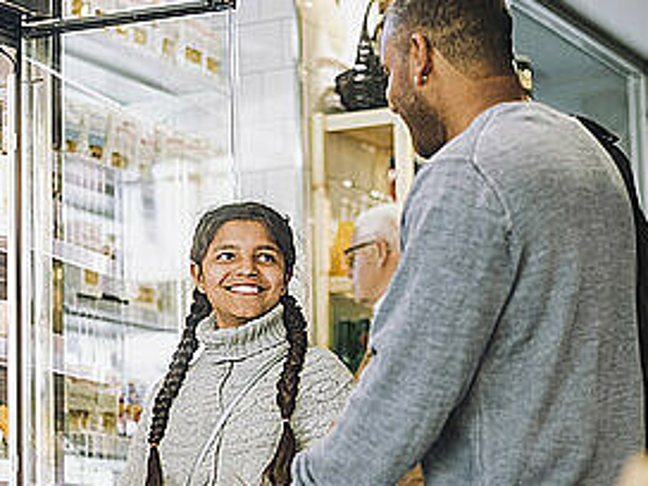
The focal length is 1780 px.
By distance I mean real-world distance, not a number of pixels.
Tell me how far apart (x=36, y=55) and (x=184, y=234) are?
0.59 m

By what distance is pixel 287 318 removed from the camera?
145 inches

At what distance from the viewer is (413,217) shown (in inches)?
83.2

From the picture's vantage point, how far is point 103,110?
15.2 ft

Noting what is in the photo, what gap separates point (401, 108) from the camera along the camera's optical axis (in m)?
2.33

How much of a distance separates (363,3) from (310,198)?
0.84 m

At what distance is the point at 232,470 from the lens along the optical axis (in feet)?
11.4

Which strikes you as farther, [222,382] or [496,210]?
[222,382]

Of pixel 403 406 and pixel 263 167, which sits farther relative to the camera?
pixel 263 167

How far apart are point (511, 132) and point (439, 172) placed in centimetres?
10

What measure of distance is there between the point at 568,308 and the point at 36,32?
272 cm

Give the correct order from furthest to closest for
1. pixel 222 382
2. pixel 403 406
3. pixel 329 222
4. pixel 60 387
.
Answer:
pixel 329 222 > pixel 60 387 > pixel 222 382 > pixel 403 406

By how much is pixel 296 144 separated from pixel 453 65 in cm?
339

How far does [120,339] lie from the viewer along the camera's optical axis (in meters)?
4.57

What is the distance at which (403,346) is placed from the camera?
6.61 ft

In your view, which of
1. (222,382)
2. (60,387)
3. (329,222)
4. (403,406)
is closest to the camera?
(403,406)

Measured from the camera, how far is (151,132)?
470 centimetres

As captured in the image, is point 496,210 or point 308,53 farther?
point 308,53

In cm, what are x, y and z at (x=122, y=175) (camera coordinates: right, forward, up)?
(-52, 464, 18)

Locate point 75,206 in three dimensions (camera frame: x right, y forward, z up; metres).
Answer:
(-0.64, 4.55, 0.09)

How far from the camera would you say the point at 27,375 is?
14.5 ft

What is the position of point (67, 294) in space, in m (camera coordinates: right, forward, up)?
(-0.65, 4.50, -0.13)

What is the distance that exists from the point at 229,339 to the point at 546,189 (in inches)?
65.2
